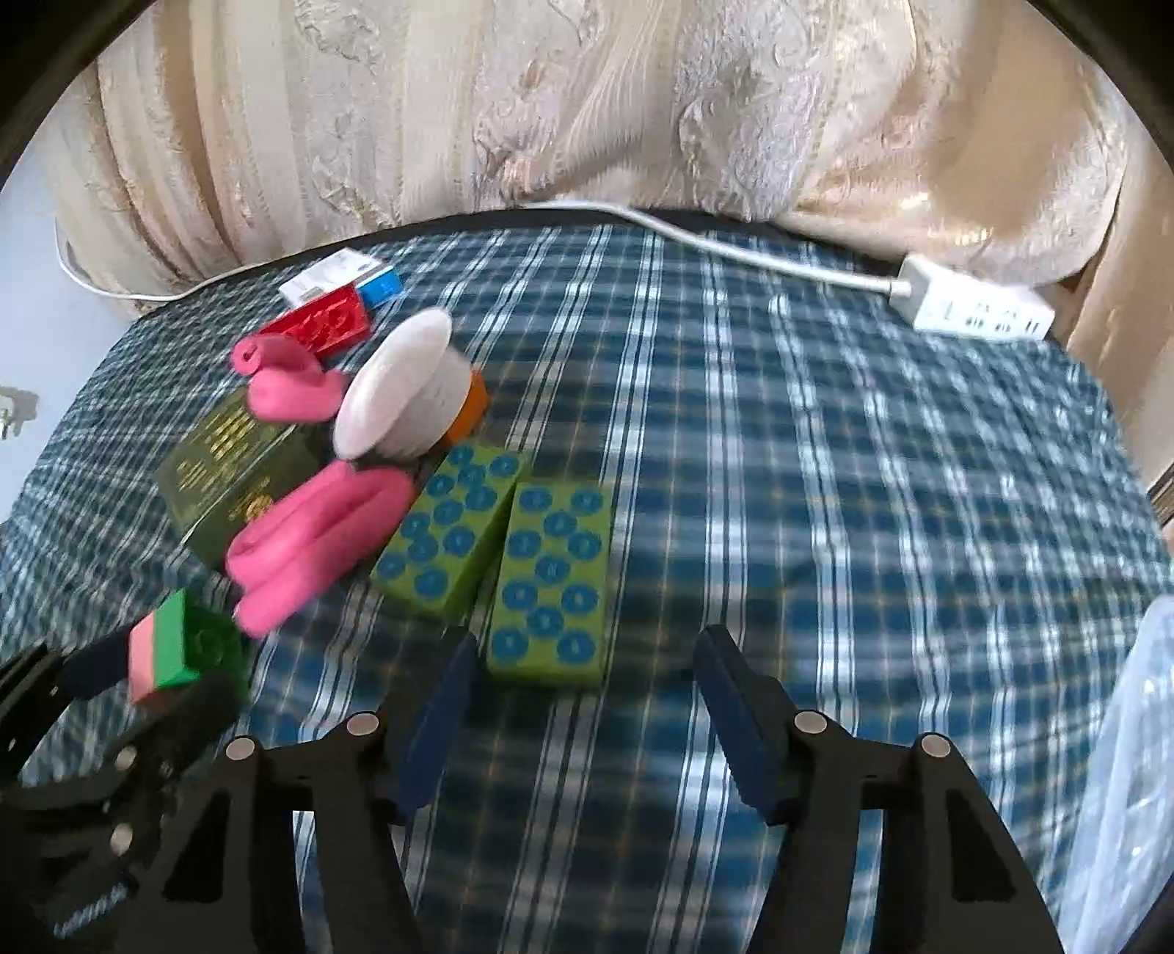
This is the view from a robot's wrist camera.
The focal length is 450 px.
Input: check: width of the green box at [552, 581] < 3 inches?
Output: Yes
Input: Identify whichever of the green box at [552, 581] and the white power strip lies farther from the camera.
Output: The white power strip is deeper.
